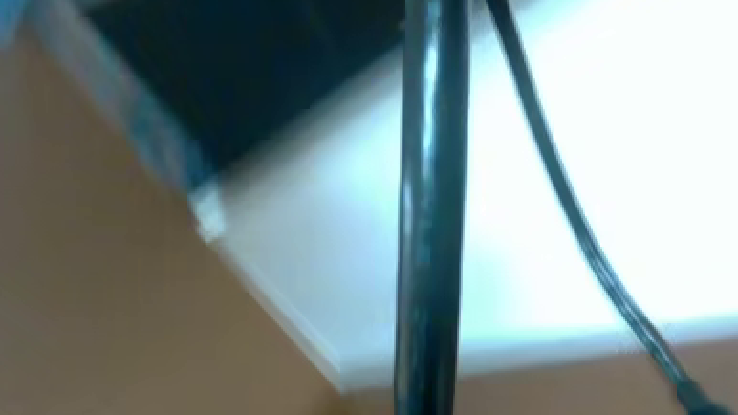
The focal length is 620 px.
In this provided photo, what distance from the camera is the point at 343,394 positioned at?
41.06 inches

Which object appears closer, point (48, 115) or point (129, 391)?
point (129, 391)

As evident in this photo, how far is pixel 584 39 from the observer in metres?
0.527

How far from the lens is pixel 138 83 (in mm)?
1120

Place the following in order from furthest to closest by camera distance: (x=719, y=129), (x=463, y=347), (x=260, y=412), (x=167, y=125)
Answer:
1. (x=167, y=125)
2. (x=260, y=412)
3. (x=463, y=347)
4. (x=719, y=129)

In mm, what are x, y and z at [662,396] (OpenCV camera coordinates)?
(285, 184, 570)

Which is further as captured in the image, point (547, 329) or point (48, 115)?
point (48, 115)

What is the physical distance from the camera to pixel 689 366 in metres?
0.578

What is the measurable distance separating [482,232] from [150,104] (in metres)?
0.676

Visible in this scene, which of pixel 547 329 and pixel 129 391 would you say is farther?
pixel 129 391

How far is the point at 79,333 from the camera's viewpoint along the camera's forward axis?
2.991 feet

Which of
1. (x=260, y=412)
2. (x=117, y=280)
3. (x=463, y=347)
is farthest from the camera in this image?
(x=260, y=412)

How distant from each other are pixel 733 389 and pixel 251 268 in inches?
30.44

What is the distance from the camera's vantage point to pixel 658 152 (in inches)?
21.53

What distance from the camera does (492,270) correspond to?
76.1 cm

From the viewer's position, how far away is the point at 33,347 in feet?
2.870

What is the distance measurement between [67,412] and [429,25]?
37.41 inches

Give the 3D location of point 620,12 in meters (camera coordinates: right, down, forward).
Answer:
(0.205, -0.159, 0.495)

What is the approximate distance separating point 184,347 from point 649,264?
27.81 inches

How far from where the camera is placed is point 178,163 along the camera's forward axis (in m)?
1.086

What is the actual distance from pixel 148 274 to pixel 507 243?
0.578 metres

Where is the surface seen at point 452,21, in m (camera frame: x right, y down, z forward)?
(0.010, -0.022, 0.073)

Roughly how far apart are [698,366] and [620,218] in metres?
0.163
